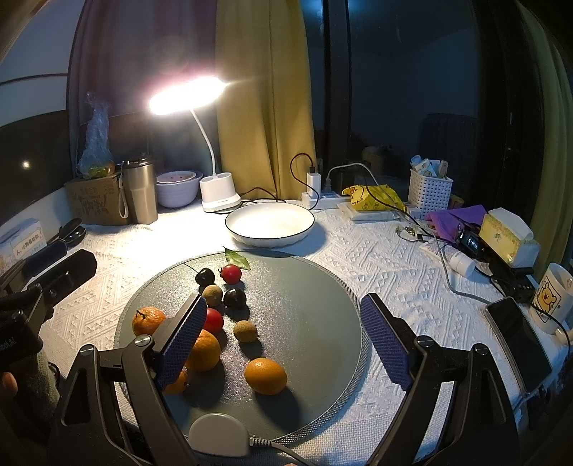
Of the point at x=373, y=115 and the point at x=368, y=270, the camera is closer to the point at x=368, y=270.
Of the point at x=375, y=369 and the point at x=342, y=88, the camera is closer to the point at x=375, y=369.
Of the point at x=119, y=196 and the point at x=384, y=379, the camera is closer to the point at x=384, y=379.
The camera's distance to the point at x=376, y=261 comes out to 34.8 centimeters.
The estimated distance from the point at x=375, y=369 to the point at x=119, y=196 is 58.5 centimeters.
